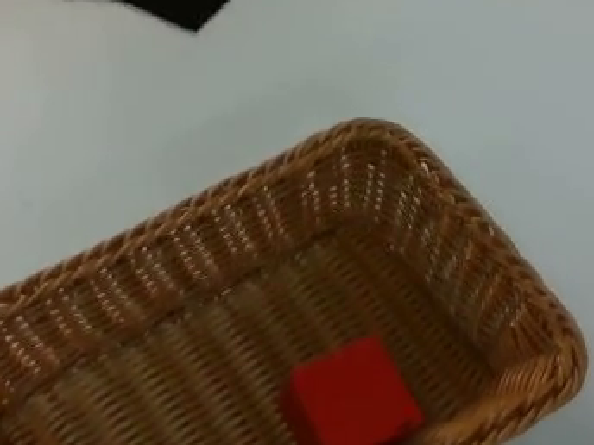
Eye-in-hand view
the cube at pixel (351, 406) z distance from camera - 494 mm
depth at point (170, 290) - 564 mm
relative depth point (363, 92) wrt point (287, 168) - 120 mm
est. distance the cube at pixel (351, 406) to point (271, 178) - 136 mm
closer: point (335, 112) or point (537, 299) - Point (537, 299)
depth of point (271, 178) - 563 mm
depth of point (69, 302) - 531 mm
